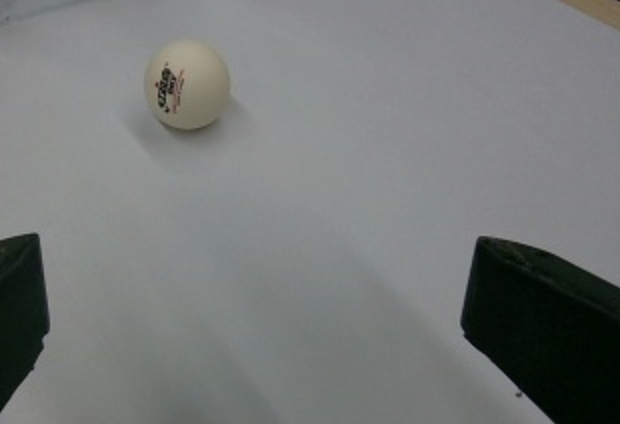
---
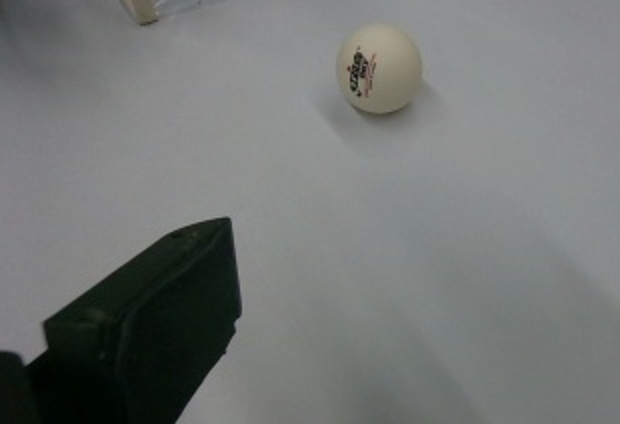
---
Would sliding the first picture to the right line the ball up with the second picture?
yes

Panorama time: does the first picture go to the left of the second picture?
no

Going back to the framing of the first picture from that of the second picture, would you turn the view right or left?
right

